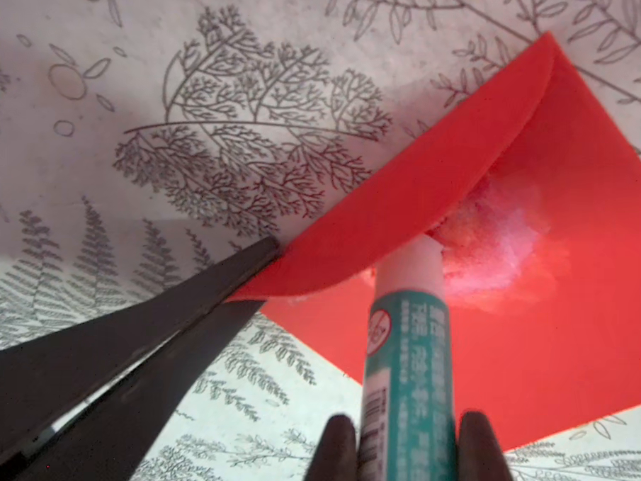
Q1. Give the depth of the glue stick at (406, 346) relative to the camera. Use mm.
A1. 87 millimeters

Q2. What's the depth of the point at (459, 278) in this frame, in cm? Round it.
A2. 12 centimeters

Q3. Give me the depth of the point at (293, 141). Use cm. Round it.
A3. 11 centimeters

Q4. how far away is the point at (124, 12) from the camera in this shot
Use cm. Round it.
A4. 10 centimeters

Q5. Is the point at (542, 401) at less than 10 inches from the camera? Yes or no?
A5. yes

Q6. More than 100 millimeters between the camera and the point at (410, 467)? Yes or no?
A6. no

